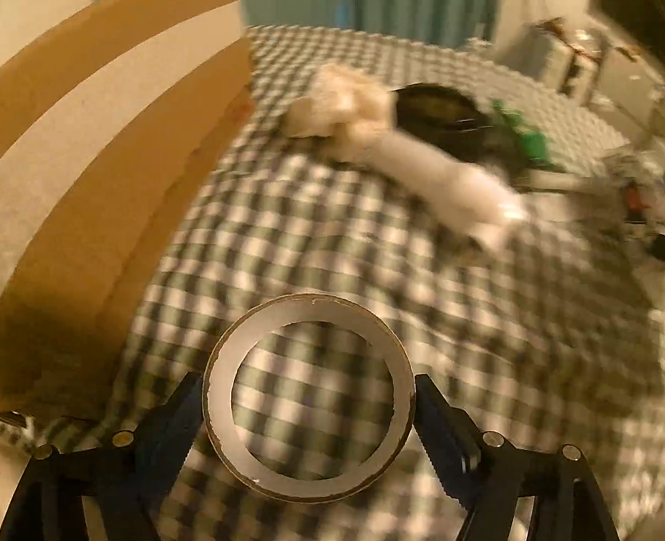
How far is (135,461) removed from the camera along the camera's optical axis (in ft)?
0.17

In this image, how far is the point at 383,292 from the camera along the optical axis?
13.9cm

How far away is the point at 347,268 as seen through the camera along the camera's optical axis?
143mm

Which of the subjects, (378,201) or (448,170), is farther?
(378,201)

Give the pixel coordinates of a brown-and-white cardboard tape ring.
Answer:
(309, 399)

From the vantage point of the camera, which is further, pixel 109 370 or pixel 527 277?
pixel 527 277

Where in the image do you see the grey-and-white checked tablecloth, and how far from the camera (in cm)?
(369,255), 14.8 cm

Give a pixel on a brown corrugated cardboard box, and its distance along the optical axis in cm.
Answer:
[72, 166], 8.0 cm

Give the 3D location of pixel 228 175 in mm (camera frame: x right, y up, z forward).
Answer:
(-63, 60, 175)

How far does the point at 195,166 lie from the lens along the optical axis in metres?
0.17

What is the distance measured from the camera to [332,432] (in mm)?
108

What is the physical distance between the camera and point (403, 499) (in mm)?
93

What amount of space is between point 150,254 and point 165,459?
0.373 ft

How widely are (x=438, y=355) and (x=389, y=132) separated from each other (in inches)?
4.85

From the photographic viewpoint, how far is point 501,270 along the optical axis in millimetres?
153

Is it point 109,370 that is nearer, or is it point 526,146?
point 109,370

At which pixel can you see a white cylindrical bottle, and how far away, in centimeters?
[448, 176], 14.3 centimeters

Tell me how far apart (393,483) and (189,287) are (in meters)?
0.13

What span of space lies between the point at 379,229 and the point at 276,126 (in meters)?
0.12

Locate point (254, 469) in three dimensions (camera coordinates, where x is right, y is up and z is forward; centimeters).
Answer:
(-2.8, -7.3, 9.3)

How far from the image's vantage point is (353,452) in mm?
104
